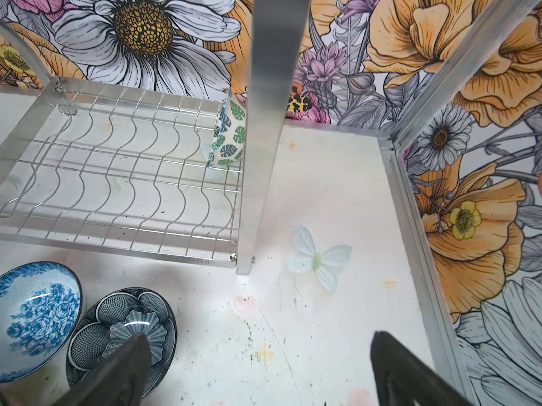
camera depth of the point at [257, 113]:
0.116 m.
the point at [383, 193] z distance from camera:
0.472 m.
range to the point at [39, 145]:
0.409 m.
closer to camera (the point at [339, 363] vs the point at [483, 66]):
The point at [339, 363].
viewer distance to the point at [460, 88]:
0.457 m.
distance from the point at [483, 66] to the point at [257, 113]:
0.509 m.
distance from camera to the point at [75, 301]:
0.289 m.
